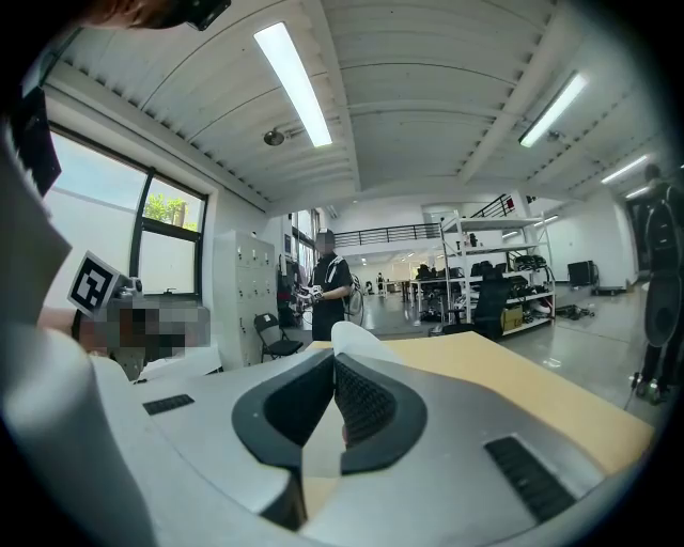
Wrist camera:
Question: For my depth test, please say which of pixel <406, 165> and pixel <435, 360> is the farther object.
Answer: Pixel <406, 165>

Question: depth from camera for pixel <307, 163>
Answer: ~2.02 m

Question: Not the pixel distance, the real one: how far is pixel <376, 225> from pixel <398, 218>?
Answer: ~0.78 m

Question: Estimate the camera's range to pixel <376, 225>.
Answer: ~5.23 m

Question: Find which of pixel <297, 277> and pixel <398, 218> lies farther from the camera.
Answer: Pixel <398, 218>

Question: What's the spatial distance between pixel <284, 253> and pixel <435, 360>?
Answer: ~3.48 m

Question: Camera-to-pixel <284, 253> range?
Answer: ~3.53 m

